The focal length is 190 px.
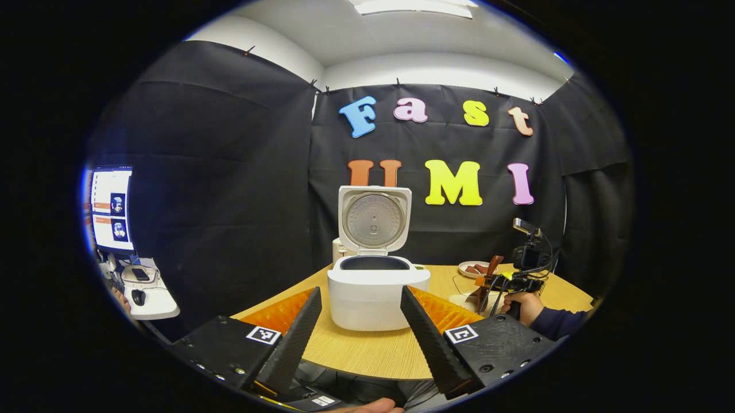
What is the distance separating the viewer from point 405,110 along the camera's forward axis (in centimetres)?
107.4

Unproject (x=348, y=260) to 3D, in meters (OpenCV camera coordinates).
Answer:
(-0.052, 0.180, 0.527)

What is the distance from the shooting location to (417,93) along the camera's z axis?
3.453 ft

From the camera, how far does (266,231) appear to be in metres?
0.88

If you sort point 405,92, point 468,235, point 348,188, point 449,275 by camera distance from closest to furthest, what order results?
point 348,188 → point 449,275 → point 468,235 → point 405,92

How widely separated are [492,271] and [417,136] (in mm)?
999

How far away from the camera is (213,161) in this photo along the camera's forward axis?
595mm

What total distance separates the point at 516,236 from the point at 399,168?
3.032ft

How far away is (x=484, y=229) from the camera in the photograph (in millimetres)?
932

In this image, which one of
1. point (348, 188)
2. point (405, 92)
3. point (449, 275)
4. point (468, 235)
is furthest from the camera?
point (405, 92)

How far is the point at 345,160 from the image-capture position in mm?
1137

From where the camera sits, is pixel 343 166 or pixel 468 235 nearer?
pixel 468 235

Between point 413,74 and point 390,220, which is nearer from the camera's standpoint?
point 390,220

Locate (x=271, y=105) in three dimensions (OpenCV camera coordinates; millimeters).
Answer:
(-558, -691, 816)

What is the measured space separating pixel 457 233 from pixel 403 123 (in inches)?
33.94

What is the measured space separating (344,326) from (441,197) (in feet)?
3.04

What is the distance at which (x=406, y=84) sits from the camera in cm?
106.8

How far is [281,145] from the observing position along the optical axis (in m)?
0.94

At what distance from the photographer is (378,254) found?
1.927 ft

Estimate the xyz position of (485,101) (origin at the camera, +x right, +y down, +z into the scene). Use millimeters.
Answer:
(912, -924, 937)

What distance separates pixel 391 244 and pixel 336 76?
183.2cm

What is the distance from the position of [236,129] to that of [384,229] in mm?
884

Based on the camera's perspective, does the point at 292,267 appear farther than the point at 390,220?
Yes
